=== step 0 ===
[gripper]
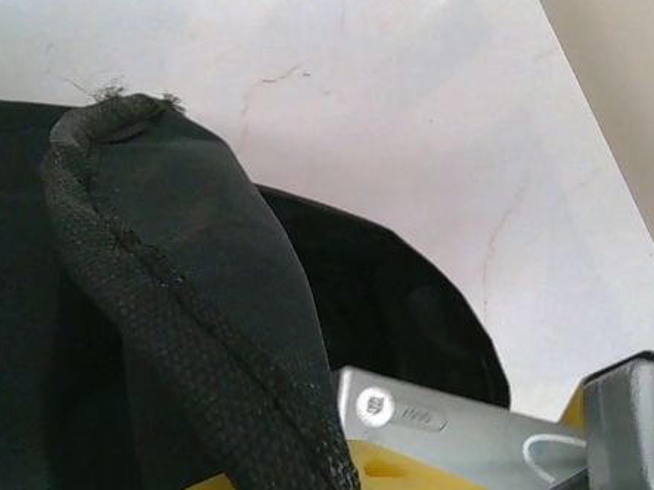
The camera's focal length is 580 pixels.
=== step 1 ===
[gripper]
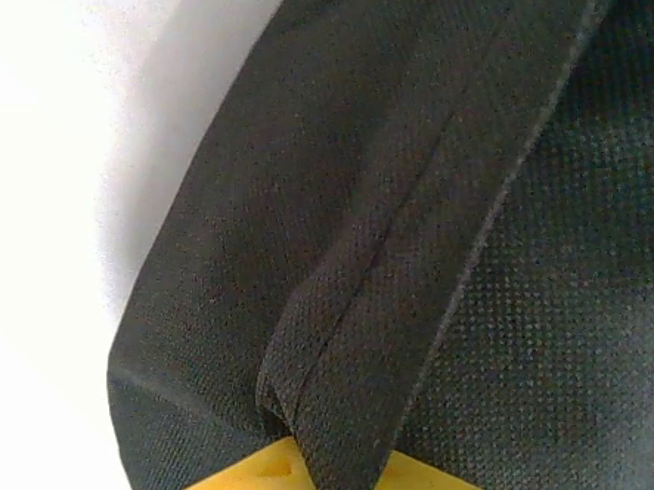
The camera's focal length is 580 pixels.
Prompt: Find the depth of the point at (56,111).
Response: 0.179 meters

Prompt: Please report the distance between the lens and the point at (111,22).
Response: 0.179 meters

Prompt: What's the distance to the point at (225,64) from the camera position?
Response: 0.196 meters

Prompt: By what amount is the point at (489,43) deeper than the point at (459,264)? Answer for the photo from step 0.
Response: 0.139 meters

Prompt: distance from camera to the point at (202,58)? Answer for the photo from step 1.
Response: 0.193 meters

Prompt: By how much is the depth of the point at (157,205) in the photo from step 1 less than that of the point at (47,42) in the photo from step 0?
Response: 0.206 meters

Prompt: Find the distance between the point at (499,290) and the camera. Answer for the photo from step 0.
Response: 0.542 meters

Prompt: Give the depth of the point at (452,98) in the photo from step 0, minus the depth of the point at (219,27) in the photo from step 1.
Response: 0.408 meters

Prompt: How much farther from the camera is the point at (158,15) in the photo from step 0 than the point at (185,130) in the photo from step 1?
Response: 0.261 meters

